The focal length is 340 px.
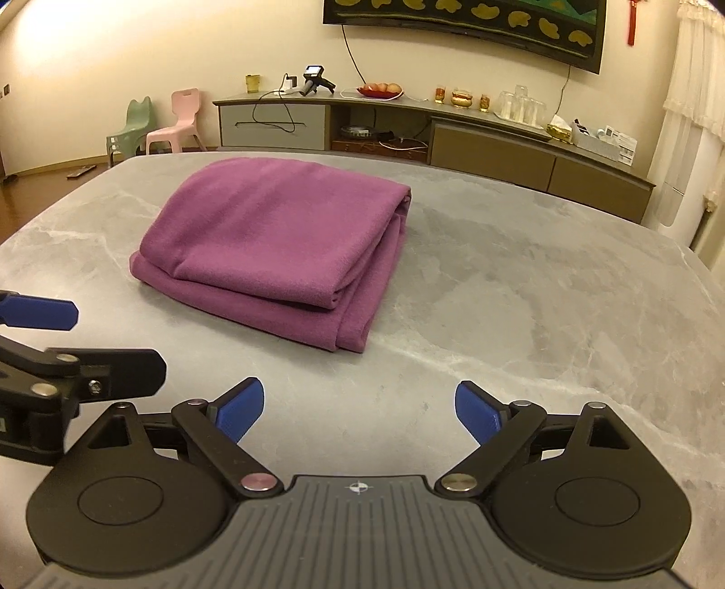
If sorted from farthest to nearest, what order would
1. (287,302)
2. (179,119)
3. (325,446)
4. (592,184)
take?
(179,119), (592,184), (287,302), (325,446)

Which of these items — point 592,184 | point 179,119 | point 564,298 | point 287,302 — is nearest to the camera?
point 287,302

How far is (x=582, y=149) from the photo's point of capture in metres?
1.312

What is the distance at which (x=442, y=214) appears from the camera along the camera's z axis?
40.9 centimetres

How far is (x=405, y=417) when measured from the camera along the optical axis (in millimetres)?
197

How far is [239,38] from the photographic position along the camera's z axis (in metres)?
1.427

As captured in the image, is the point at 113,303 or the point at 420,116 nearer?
the point at 113,303

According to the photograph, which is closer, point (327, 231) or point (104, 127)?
point (327, 231)

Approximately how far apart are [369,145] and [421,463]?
63.67 inches

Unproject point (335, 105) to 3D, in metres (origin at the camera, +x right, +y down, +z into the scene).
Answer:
(-0.140, -0.988, 1.427)

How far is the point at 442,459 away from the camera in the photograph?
177mm

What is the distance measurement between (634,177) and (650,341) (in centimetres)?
157.2

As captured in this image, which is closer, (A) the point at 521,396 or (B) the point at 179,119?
(A) the point at 521,396

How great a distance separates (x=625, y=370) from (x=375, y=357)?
219 mm

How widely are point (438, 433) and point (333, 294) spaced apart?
110mm

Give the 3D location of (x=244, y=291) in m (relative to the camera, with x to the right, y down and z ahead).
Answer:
(-0.086, -0.014, 0.234)

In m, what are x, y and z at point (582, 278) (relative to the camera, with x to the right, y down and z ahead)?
(0.247, -0.036, 0.327)

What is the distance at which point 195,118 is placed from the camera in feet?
5.755

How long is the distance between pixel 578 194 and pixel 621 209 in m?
0.274

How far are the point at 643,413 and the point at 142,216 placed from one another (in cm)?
59.9

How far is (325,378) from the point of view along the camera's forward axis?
21.6 centimetres

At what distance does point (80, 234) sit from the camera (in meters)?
0.351

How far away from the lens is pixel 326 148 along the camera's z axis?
60.62 inches
